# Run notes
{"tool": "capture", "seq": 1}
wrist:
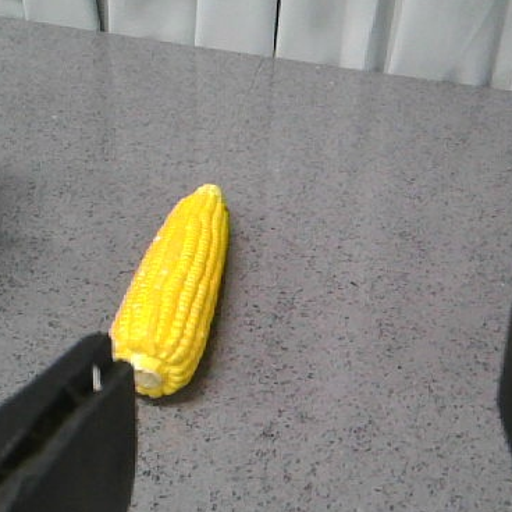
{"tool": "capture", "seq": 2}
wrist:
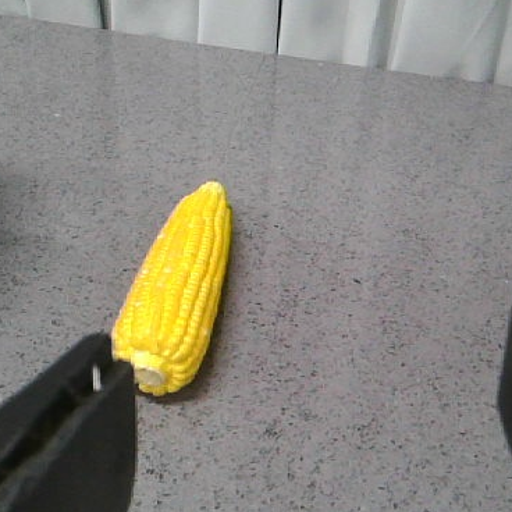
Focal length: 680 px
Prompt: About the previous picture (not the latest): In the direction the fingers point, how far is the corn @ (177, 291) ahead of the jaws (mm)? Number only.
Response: 242

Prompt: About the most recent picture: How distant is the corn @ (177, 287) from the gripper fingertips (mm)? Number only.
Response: 277

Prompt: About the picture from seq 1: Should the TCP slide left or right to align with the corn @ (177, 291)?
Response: left

